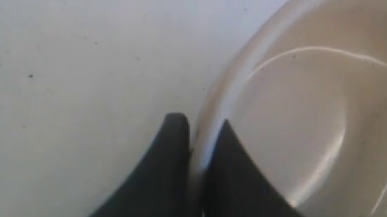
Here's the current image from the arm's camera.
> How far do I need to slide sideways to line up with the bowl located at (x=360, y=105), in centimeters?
right by 6.3 cm
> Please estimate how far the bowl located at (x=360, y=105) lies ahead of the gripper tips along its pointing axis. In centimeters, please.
5.0 cm
